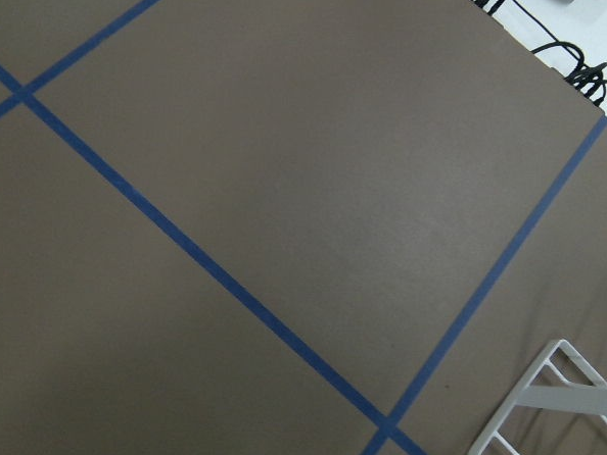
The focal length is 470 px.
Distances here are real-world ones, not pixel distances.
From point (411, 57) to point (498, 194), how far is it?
0.524 feet

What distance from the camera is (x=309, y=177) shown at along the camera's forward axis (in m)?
0.412

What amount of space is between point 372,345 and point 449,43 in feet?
1.044

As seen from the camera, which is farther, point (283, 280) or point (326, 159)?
point (326, 159)

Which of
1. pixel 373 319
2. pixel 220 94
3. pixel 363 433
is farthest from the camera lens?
pixel 220 94

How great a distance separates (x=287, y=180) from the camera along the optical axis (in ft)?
1.336

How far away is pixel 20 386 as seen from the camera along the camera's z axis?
0.322 metres

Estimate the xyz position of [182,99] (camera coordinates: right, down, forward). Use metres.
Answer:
(-0.105, -0.111, 0.409)

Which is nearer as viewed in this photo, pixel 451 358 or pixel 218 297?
pixel 218 297

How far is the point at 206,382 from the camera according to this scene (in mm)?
348

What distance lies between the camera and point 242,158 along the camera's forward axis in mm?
404

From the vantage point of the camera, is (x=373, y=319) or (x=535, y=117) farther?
(x=535, y=117)

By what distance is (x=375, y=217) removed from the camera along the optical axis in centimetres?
41.4

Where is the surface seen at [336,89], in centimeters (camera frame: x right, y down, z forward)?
(3.1, -13.0, 44.4)

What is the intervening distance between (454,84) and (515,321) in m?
0.236

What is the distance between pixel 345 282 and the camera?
392 millimetres

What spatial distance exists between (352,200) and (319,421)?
0.598 ft

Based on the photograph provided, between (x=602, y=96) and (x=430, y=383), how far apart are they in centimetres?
43.6

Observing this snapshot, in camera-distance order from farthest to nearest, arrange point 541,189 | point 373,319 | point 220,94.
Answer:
point 541,189 > point 220,94 > point 373,319

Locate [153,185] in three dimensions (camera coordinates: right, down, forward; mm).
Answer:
(-121, -34, 382)

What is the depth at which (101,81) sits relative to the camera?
398 millimetres

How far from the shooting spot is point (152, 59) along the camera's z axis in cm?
41.4

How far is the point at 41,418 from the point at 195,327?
0.117m
